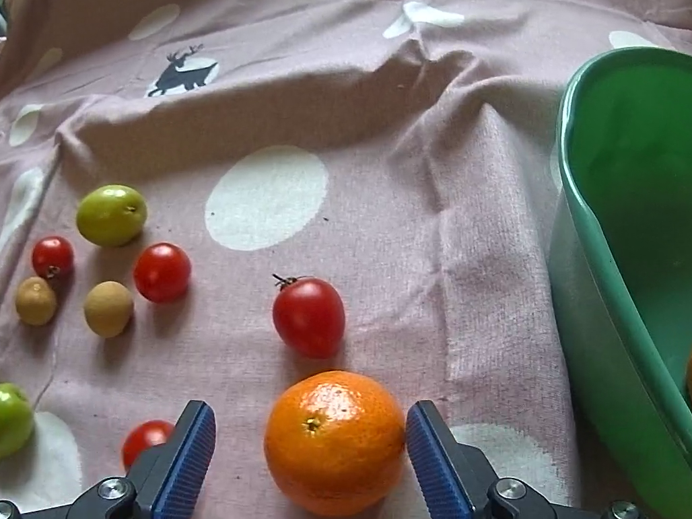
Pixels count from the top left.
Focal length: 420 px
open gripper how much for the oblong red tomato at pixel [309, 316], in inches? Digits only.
1.1

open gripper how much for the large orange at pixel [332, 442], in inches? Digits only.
1.6

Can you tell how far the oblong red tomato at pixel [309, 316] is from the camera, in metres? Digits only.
0.150

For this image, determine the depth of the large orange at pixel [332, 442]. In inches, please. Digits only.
4.2

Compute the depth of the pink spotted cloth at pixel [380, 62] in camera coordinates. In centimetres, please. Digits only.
19.5

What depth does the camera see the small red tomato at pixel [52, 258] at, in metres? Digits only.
0.204

